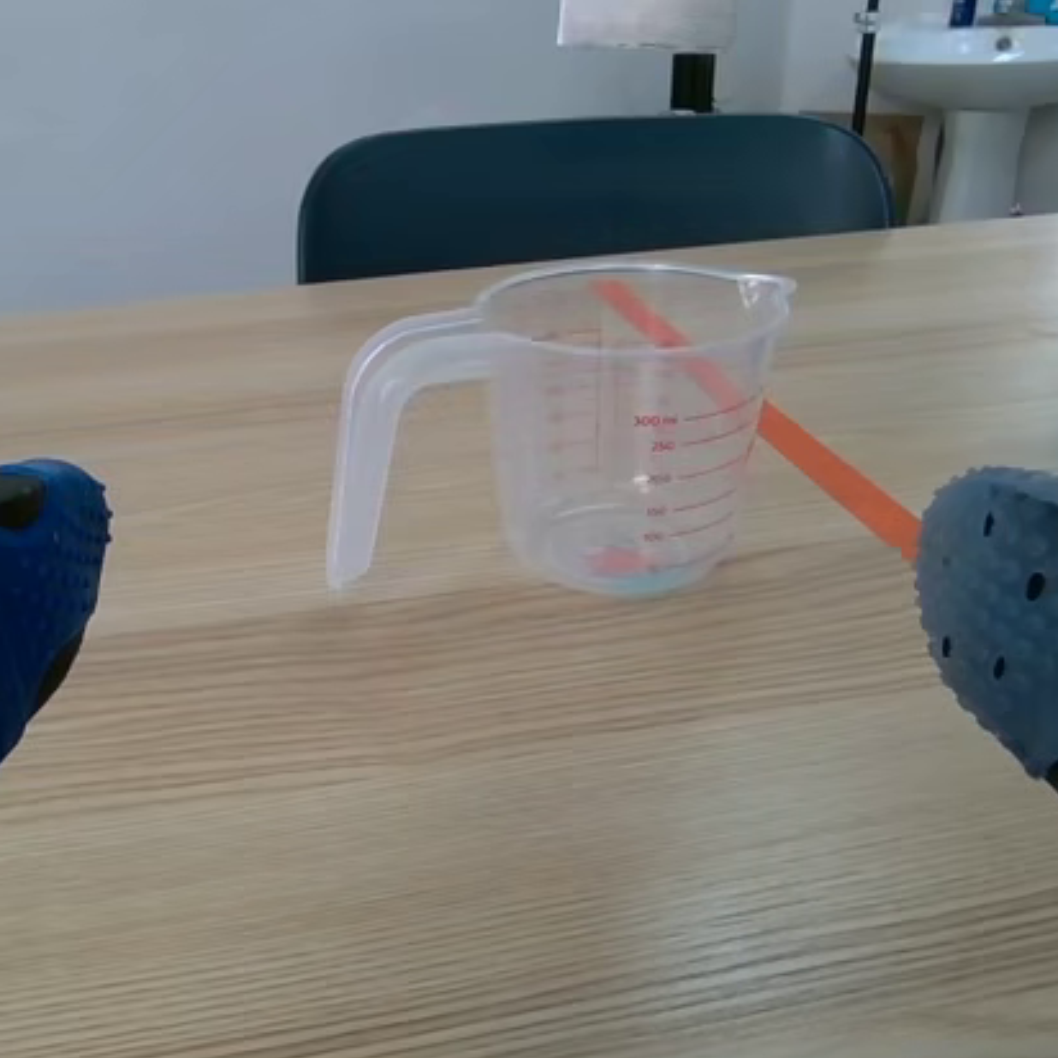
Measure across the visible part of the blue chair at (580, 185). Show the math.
Physical span ~ 42.9 cm
Edges: (298, 212), (876, 157)
Span in the image = sqrt((876 - 298)**2 + (212 - 157)**2) = 581 px
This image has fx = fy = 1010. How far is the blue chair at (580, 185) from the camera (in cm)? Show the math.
Distance = focal length * physical span / span in the image = 1010 * 42.9 / 581 = 74.6 cm
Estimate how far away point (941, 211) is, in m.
2.37
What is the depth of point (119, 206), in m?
1.11
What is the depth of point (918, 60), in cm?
213.6
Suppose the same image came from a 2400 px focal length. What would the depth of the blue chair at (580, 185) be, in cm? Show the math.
Distance = focal length * physical span / span in the image = 2400 * 42.9 / 581 = 177.2 cm
